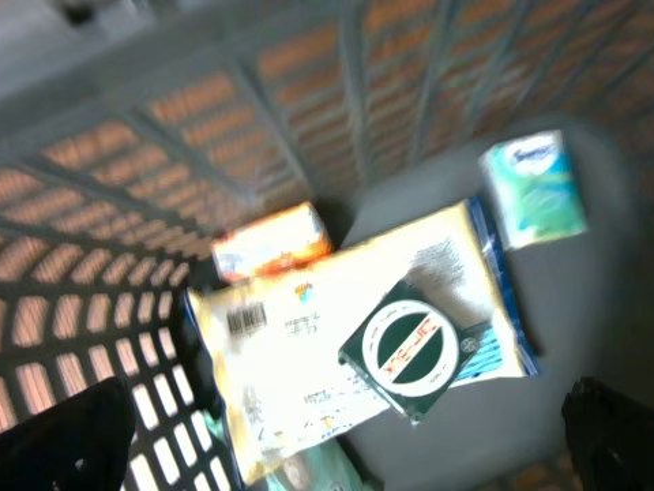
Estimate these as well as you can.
The green packet at (525, 162) is placed, relative to the barcode at (247, 319), to the right in this shot.
As seen in the photo, from the gripper the orange-red package at (277, 244) is off to the left.
Toward the orange-red package at (277, 244), the green packet at (525, 162) must move in the image in this vertical direction: down.
The way the barcode at (247, 319) must go, vertically in the frame, to land at the green packet at (525, 162) is up.
